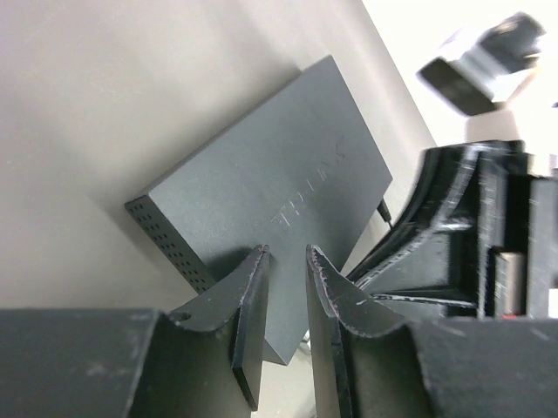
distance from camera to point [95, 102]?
The camera is 13.5 cm from point [95, 102].
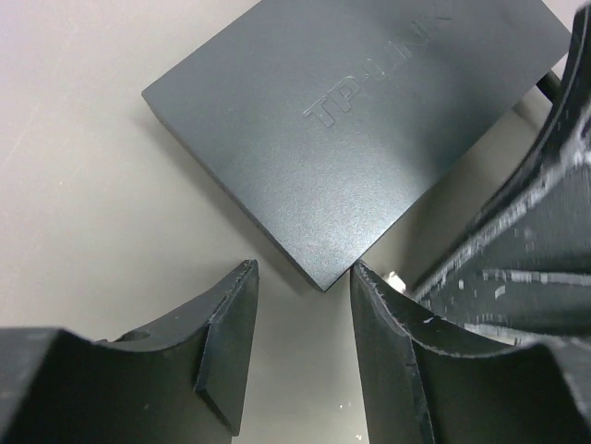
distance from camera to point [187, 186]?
The camera is 15.0 cm from point [187, 186].
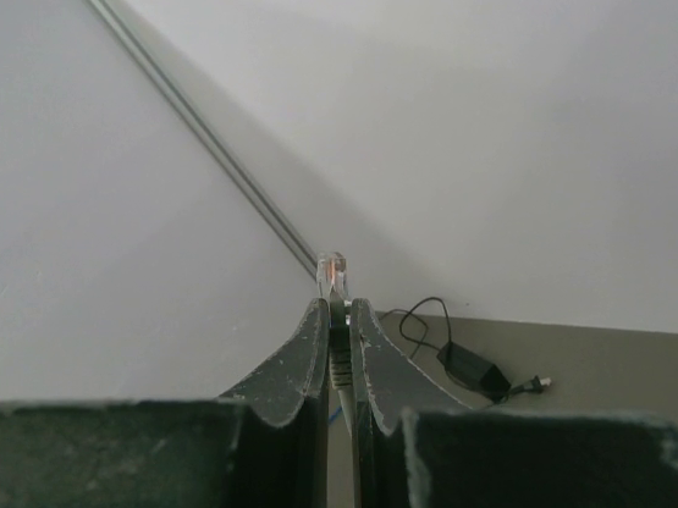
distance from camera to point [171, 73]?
The camera is 87.5 cm from point [171, 73].
